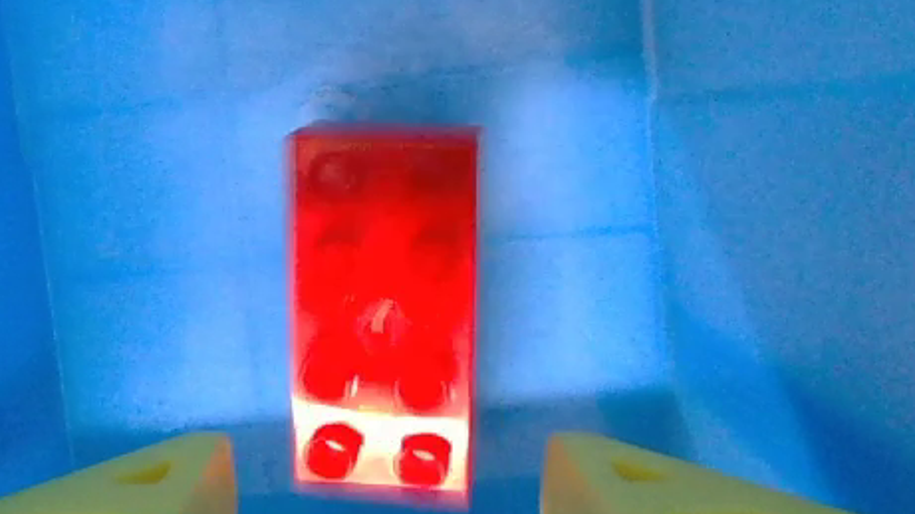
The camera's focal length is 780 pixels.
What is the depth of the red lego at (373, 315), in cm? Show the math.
Physical span ≈ 3.1 cm
Opposite edges: (292, 315), (475, 315)
Span in pixels = 475 - 292 = 183 px
Distance from the camera = focal length * physical span / span in pixels = 780 * 3.1 / 183 = 13.2 cm
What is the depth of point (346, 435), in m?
0.135
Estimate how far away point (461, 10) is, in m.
0.152
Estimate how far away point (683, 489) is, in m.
0.074
